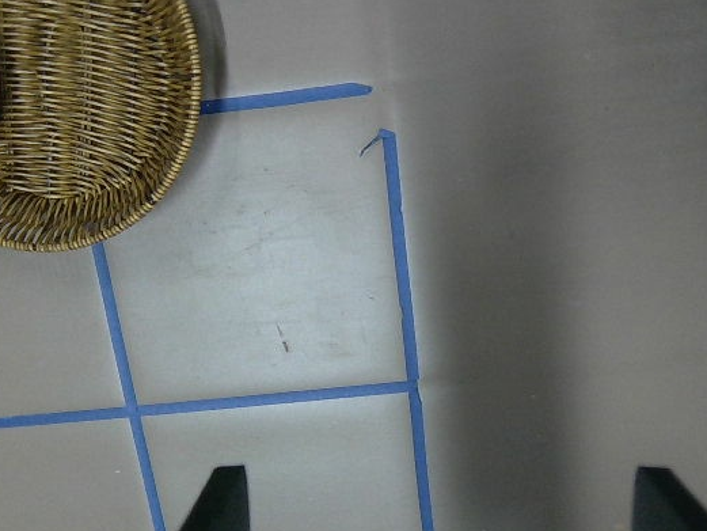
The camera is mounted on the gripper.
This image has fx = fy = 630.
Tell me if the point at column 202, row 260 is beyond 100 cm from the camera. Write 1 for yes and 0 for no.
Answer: 0
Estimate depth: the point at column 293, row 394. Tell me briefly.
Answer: Roughly 51.7 cm from the viewpoint.
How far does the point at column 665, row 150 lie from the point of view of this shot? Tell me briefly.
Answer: Maybe 45.4 cm.
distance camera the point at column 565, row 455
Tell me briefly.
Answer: It's about 51.3 cm away.
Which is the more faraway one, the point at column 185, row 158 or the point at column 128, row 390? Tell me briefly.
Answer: The more distant is the point at column 128, row 390.
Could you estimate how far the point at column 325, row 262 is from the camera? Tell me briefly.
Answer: It's 49.0 cm away.
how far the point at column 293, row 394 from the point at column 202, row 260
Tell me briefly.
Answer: Estimated: 13.2 cm.
